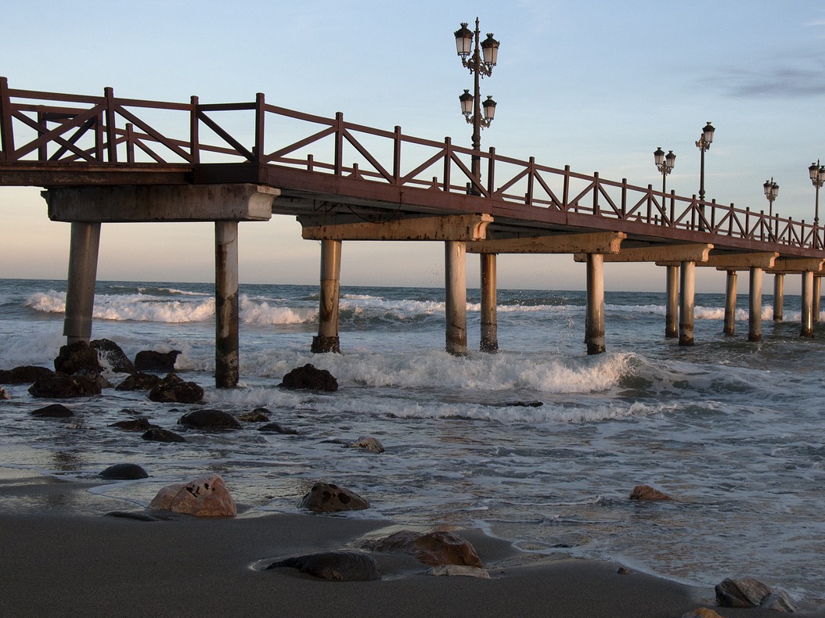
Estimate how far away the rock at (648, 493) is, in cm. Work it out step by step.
Edge pixels: (629, 497), (671, 499)
True span ~ 38.1 cm
Apparent span = sqrt((671 - 629)**2 + (499 - 497)**2) = 42 px
Focal length ~ 890 px
Distance from the camera = focal length * true span / apparent span = 890 * 38.1 / 42 = 807.4 cm
